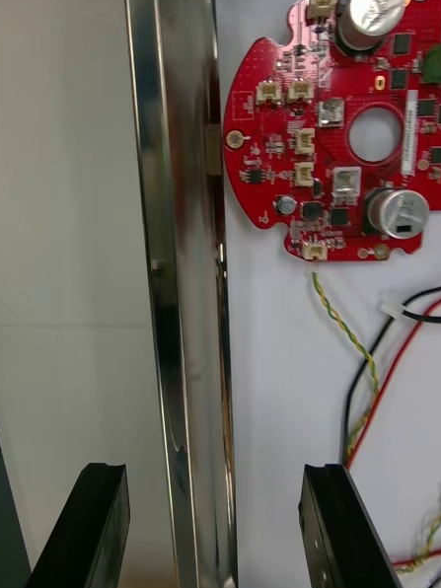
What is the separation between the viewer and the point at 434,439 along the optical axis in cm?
17.0

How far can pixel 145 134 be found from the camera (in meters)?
0.127

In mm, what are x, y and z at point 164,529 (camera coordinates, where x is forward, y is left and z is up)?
(219, 32, -132)

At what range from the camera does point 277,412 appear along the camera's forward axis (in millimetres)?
181

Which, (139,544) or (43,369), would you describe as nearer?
(43,369)

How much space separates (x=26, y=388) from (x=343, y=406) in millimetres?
165

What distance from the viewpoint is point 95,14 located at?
0.150m

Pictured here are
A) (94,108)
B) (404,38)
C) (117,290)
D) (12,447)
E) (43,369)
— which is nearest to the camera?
(404,38)

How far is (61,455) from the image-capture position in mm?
219

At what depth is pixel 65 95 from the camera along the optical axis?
161mm

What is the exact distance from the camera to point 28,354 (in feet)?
0.667

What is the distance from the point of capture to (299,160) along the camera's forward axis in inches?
5.50

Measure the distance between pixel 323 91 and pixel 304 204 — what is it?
39 millimetres

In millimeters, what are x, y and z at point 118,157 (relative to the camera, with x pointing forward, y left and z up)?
(164, 43, 58)

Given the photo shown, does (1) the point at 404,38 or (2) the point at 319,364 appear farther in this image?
(2) the point at 319,364

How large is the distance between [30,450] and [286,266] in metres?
0.182

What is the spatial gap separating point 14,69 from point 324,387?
0.628 feet

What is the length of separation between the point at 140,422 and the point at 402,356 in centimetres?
13.0

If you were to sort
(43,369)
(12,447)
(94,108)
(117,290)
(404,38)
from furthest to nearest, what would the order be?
(12,447) > (43,369) > (117,290) > (94,108) > (404,38)

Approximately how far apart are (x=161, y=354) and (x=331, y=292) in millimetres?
73

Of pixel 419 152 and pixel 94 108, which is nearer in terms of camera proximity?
pixel 419 152

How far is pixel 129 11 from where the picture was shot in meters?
0.118

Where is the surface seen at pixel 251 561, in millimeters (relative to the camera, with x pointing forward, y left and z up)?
(208, -16, -143)
